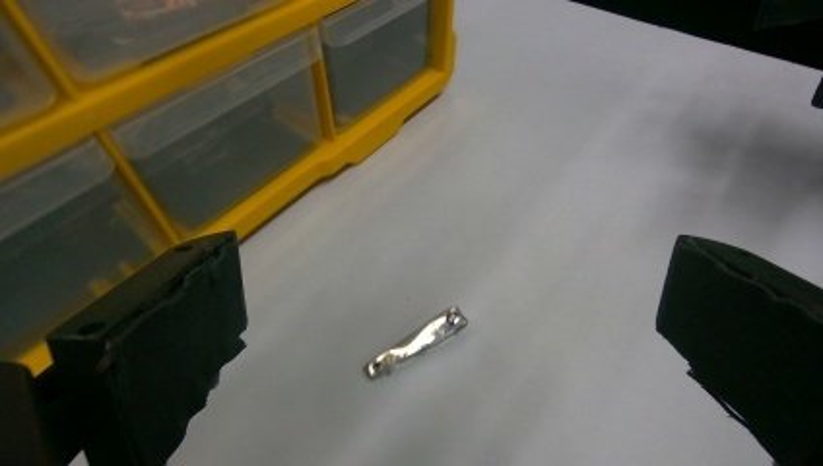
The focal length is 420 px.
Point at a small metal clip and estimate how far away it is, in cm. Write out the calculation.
Position in the image: (416, 342)
Opposite edges: (367, 377), (461, 314)
Size in the image = √((461 - 367)² + (377 - 314)²) = 113 px
Physical size ≈ 5.9 cm
Depth = focal length × physical size / size in the image = 420 × 5.9 / 113 = 21.9 cm
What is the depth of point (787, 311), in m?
0.063
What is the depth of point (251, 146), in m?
0.240
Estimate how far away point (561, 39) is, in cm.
43.5
